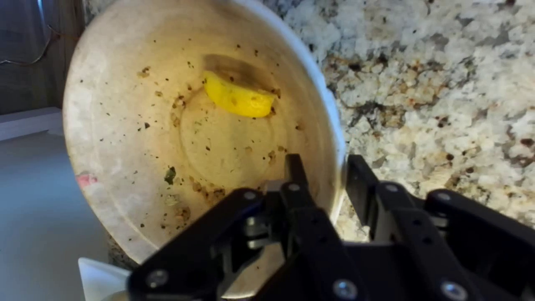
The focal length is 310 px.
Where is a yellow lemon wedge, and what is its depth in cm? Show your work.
Position in the image: (245, 101)
Endpoints: (229, 112), (239, 85)
Size in pixels = sqrt((239 - 229)^2 + (112 - 85)^2) = 29 px
Physical size: about 1.9 cm
Distance = focal length * physical size / size in pixels = 310 * 1.9 / 29 = 20.3 cm
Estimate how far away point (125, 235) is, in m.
0.214
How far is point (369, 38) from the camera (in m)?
0.197
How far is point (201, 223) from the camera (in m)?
0.103
